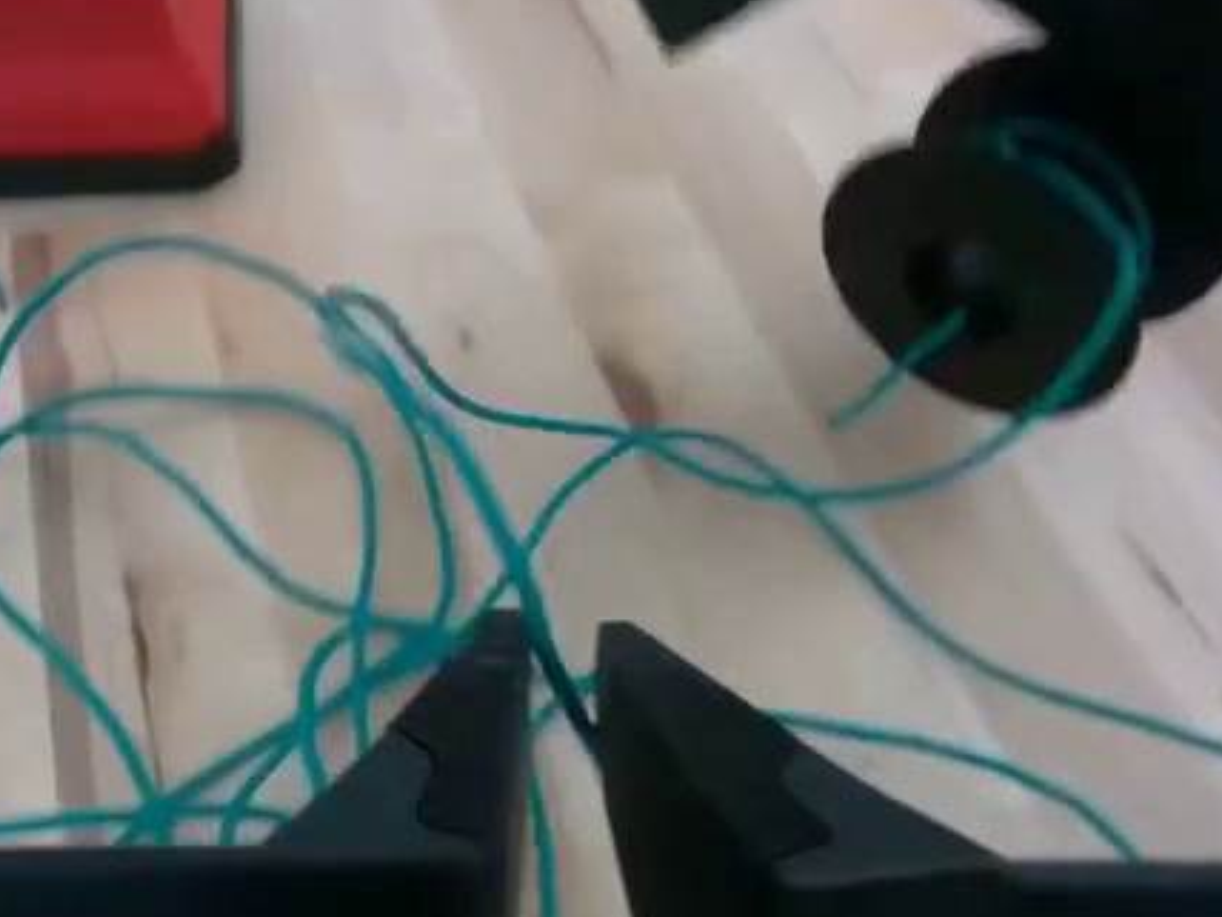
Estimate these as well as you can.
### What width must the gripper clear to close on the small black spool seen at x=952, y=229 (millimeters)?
55 millimeters

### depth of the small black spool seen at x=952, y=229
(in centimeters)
17.3 centimeters

